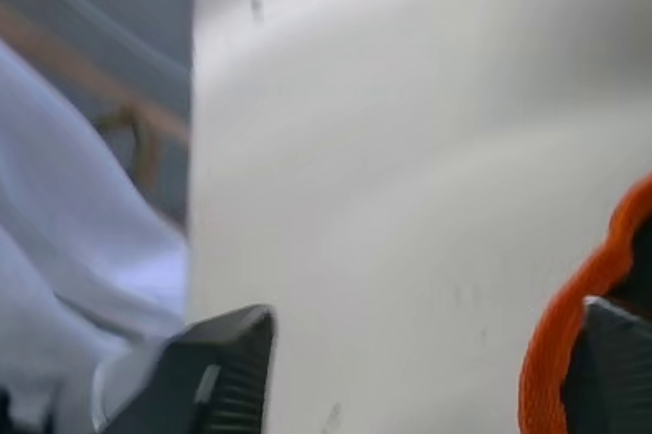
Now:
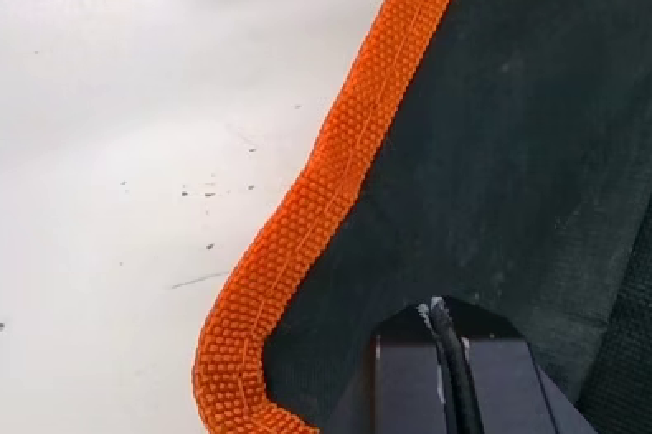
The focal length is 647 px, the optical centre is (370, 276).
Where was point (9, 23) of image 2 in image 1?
[308, 210]
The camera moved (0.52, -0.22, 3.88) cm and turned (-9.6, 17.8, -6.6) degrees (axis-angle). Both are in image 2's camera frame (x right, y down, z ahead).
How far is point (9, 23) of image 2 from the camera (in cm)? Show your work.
In image 1: (308, 210)
Lens distortion: small
Corrected for the turn = (308, 210) rotated by (9.6, -17.8, 6.6) degrees = (102, 66)
Parallax in x = 102 - 9 = 93 px
Pixels from centre = 102 - 370 = -268 px
Depth = (focal length · move right - pixels from centre · move ahead) / parallax = (647 · 0.52 - (-268) · 3.88) / 93 = (336.44 - (-1039.84)) / 93 = 1376.28 / 93 = 14.8 cm
